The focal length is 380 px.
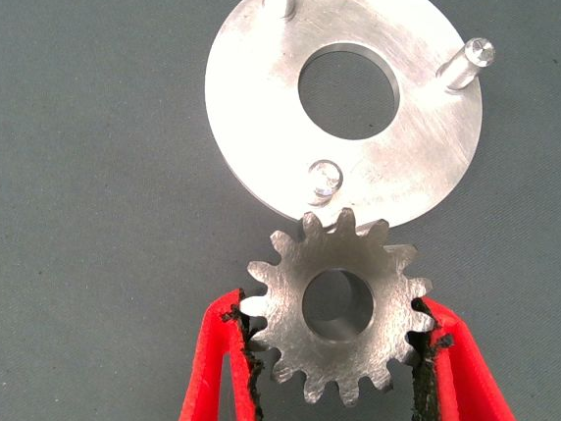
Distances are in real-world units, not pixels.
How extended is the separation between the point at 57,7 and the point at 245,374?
7.47 inches

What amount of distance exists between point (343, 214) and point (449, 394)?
0.04 metres

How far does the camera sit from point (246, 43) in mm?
177

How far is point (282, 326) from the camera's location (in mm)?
79

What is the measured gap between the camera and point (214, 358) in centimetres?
7.4

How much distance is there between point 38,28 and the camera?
0.17 m

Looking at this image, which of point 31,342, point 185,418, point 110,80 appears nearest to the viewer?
point 185,418

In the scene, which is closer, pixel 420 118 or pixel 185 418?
pixel 185 418

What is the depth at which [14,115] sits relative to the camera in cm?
16.8

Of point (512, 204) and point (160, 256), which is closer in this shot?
point (160, 256)

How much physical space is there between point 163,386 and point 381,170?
0.13 meters

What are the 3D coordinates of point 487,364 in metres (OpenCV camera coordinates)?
(0.095, 0.071, 0.170)

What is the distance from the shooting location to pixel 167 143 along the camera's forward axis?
0.565 feet

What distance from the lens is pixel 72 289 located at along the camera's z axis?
158mm

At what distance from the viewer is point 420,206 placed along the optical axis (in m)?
0.17

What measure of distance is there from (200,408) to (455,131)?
0.17 metres

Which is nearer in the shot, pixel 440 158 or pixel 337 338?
pixel 337 338

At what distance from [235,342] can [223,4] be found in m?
0.17

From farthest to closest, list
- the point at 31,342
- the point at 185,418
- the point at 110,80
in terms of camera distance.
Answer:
the point at 110,80
the point at 31,342
the point at 185,418

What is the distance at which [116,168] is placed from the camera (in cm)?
16.8

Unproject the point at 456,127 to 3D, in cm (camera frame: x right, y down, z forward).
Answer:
(8.5, -4.0, 18.1)

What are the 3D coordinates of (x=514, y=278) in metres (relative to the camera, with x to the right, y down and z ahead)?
(0.113, 0.033, 0.179)

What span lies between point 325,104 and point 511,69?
105 millimetres
